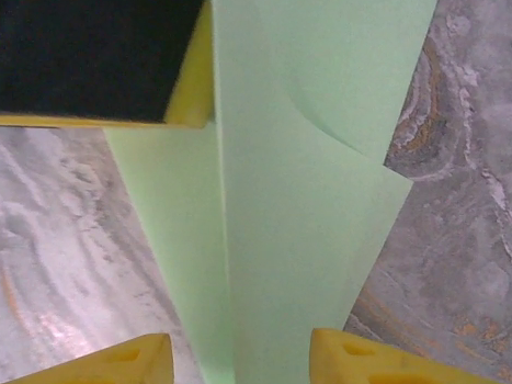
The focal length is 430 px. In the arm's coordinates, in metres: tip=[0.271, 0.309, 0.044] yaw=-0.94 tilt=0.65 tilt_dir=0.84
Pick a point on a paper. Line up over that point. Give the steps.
Paper: at (269, 206)
Where the gripper would land: (256, 336)
Offset right in the picture: about 0.005 m
Offset up in the picture: about 0.036 m
Picture right, in the arm's axes = (cos(yaw), sin(yaw)) = (cos(-0.94), sin(-0.94)) = (0.590, -0.808)
Picture up, in the arm's axes = (-sin(yaw), cos(yaw)) = (0.808, 0.590)
Move = offset right * picture right + offset up * picture up = 0.005 * (0.590, -0.808) + 0.036 * (0.808, 0.590) = (0.032, 0.017) m
New position = tip + move = (0.271, 0.309) + (0.032, 0.017) = (0.303, 0.326) m
Length of the move = sqrt(0.032^2 + 0.017^2) = 0.036 m
Lined up before the move (within 0.02 m)? 0.036 >= 0.02, so no
